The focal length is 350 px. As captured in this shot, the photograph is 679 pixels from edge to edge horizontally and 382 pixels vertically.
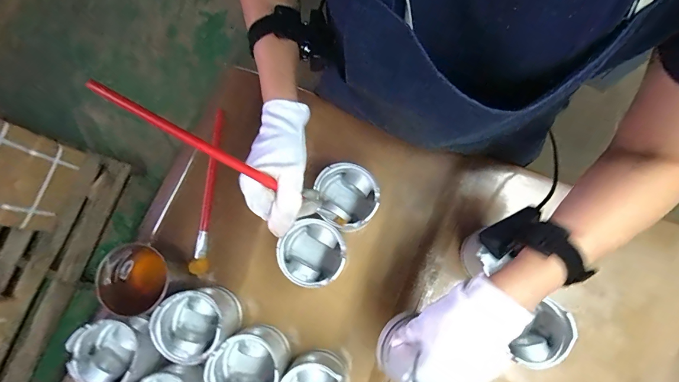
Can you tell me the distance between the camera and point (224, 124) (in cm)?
58.8

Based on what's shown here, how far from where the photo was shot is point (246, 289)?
0.562 m

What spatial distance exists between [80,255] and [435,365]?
57.54 inches

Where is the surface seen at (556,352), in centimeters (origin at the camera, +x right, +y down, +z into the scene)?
(28.0, 20.8, 44.6)

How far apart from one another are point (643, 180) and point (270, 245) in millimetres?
453

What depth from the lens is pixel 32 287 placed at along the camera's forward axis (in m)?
1.319

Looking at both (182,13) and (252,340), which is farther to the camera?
(182,13)

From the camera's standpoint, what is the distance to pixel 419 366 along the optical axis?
1.188ft

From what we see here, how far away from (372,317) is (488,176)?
29.8cm

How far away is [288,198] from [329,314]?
0.279 metres

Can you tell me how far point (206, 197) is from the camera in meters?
0.562

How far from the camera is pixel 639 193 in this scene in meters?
0.312

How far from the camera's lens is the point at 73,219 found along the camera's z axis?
1.397m

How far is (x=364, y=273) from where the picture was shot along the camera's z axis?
553mm

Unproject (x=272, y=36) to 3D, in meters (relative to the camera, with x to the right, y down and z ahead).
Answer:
(-0.075, -0.173, 0.388)

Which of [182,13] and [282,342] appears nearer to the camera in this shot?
[282,342]

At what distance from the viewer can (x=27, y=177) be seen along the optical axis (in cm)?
122.0

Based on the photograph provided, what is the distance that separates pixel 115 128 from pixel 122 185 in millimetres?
240

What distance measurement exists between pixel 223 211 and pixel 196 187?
0.069 m

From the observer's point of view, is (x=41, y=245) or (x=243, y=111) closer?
(x=243, y=111)

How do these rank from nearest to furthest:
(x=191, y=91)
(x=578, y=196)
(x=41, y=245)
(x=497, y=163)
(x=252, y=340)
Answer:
(x=578, y=196)
(x=252, y=340)
(x=497, y=163)
(x=41, y=245)
(x=191, y=91)

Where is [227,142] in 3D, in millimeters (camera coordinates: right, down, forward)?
(-190, -83, 587)

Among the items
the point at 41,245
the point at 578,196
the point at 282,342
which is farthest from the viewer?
the point at 41,245
